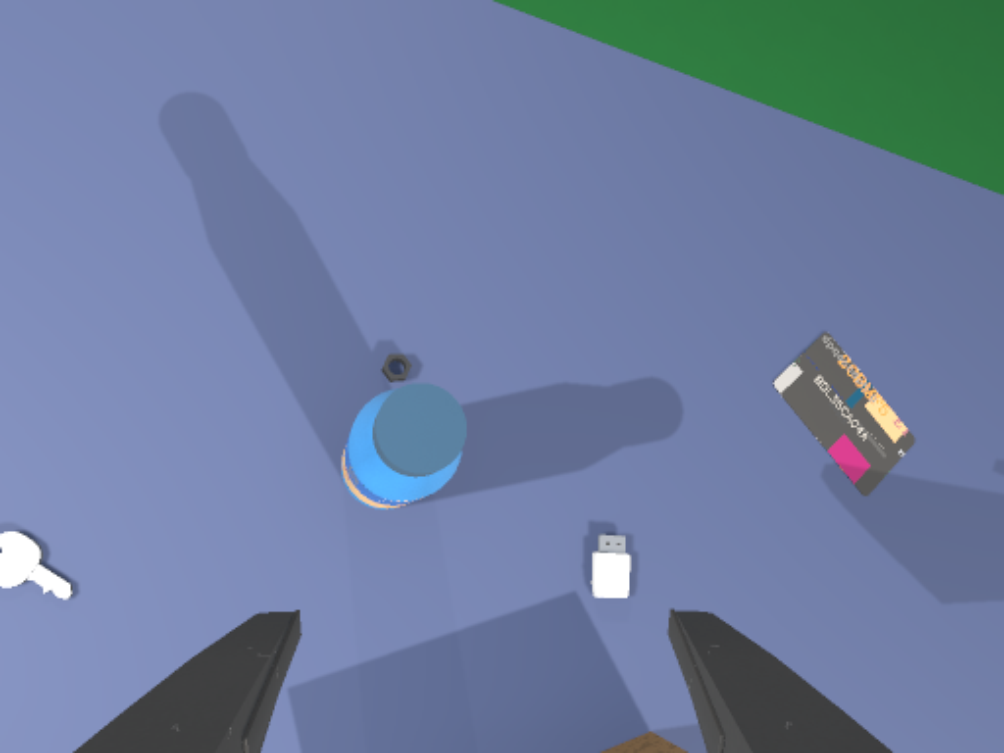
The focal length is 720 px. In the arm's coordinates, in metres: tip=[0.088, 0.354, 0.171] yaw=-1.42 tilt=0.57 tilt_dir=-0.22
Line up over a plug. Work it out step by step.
Plug: pixel (610, 567)
Going straight down, the gripper lands at: (374, 569)
Error right in the image ≈ 0.117 m
Error up in the image ≈ 0.000 m
Image right, in the arm's axes = (cos(yaw), sin(yaw)) = (cos(-1.42), sin(-1.42)) = (0.150, -0.989)
Image up, in the arm's axes = (-sin(yaw), cos(yaw)) = (0.989, 0.150)
Move = error right × image right + error up × image up = 0.117 × (0.150, -0.989) + 0.000 × (0.989, 0.150) = (0.018, -0.116) m
Goal = tip + move = (0.088, 0.354) + (0.018, -0.116) = (0.106, 0.238) m
Length of the move = √(0.018² + (-0.116)²) = 0.117 m
Lined up before the move (within 0.02 m)? 0.117 ≥ 0.02, so no
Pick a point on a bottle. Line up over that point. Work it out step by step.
Bottle: pixel (406, 444)
Going straight down, the gripper lands at: (374, 569)
Error right in the image ≈ -0.002 m
Error up in the image ≈ 0.044 m
Image right, in the arm's axes = (cos(yaw), sin(yaw)) = (cos(-1.42), sin(-1.42)) = (0.150, -0.989)
Image up, in the arm's axes = (-sin(yaw), cos(yaw)) = (0.989, 0.150)
Move = error right × image right + error up × image up = -0.002 × (0.150, -0.989) + 0.044 × (0.989, 0.150) = (0.043, 0.009) m
Goal = tip + move = (0.088, 0.354) + (0.043, 0.009) = (0.131, 0.363) m
Length of the move = √(0.043² + 0.009²) = 0.044 m
Lined up before the move (within 0.02 m)? 0.044 ≥ 0.02, so no
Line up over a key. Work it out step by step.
Key: pixel (28, 565)
Going straight down, the gripper lands at: (374, 569)
Error right in the image ≈ -0.146 m
Error up in the image ≈ 0.003 m
Image right, in the arm's axes = (cos(yaw), sin(yaw)) = (cos(-1.42), sin(-1.42)) = (0.150, -0.989)
Image up, in the arm's axes = (-sin(yaw), cos(yaw)) = (0.989, 0.150)
Move = error right × image right + error up × image up = -0.146 × (0.150, -0.989) + 0.003 × (0.989, 0.150) = (-0.019, 0.145) m
Goal = tip + move = (0.088, 0.354) + (-0.019, 0.145) = (0.069, 0.499) m
Length of the move = √((-0.019)² + 0.145²) = 0.146 m
Lined up before the move (within 0.02 m)? 0.146 ≥ 0.02, so no
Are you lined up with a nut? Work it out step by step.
Nut: pixel (401, 359)
Going straight down, the gripper lands at: (374, 569)
Error right in the image ≈ 0.008 m
Error up in the image ≈ 0.102 m
Image right, in the arm's axes = (cos(yaw), sin(yaw)) = (cos(-1.42), sin(-1.42)) = (0.150, -0.989)
Image up, in the arm's axes = (-sin(yaw), cos(yaw)) = (0.989, 0.150)
Move = error right × image right + error up × image up = 0.008 × (0.150, -0.989) + 0.102 × (0.989, 0.150) = (0.102, 0.007) m
Goal = tip + move = (0.088, 0.354) + (0.102, 0.007) = (0.190, 0.361) m
Length of the move = √(0.102² + 0.007²) = 0.102 m
Lined up (within 0.02 m)? 0.102 ≥ 0.02, so no
